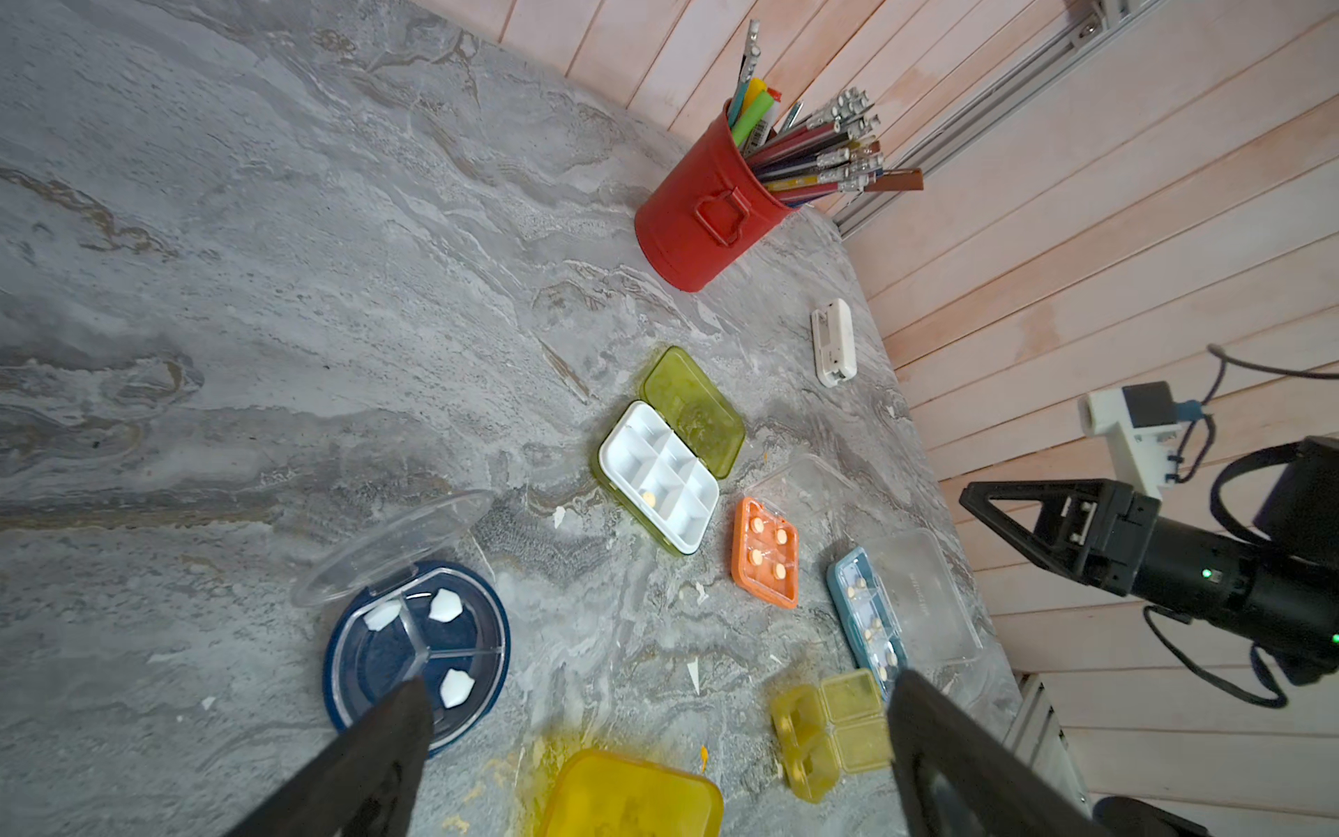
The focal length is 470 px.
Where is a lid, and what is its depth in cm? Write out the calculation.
Pixel: (681, 390)
Opposite edges: (654, 365), (738, 454)
Span in pixels = √((738 − 654)² + (454 − 365)²) = 122 px
Actual span ≈ 10.1 cm
Distance from the camera = focal length × actual span ÷ span in pixels = 470 × 10.1 ÷ 122 = 38.9 cm
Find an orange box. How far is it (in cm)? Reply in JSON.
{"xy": [755, 577], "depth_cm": 35.4}
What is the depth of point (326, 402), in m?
0.223
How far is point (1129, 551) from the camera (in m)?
0.299
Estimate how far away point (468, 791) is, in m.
0.207
